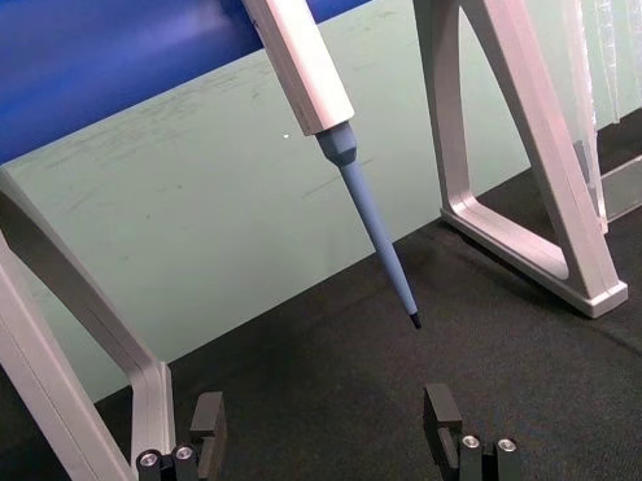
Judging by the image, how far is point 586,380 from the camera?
0.27 m

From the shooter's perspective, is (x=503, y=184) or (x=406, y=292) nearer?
(x=406, y=292)

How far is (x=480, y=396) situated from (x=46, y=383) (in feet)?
0.73

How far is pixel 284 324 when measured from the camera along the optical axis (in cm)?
40.7

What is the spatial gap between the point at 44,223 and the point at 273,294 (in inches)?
19.11

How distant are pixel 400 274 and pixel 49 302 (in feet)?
1.89

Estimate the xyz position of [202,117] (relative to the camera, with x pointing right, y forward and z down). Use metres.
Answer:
(-0.152, 0.644, -0.159)

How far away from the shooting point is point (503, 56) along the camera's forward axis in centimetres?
25.9

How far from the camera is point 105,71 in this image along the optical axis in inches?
8.81

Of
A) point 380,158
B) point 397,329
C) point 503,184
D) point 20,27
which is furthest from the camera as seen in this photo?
point 380,158

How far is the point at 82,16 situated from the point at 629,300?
13.01 inches

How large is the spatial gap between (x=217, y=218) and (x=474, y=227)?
1.305 feet

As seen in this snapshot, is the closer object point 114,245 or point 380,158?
point 114,245

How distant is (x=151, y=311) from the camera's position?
28.20 inches

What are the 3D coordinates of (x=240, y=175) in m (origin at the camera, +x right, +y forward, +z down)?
(-0.109, 0.687, -0.088)

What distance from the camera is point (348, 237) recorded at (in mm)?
777

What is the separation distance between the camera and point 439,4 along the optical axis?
0.31m

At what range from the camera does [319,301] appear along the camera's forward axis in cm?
41.5

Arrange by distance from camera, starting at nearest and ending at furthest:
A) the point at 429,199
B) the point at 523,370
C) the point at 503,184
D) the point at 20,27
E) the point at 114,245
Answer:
the point at 20,27 → the point at 523,370 → the point at 503,184 → the point at 114,245 → the point at 429,199

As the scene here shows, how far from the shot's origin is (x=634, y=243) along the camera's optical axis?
0.34m

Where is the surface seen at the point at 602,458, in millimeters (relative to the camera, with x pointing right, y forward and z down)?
(126, 239, 97)

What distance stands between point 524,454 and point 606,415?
0.04 meters

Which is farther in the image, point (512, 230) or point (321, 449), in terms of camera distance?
point (512, 230)
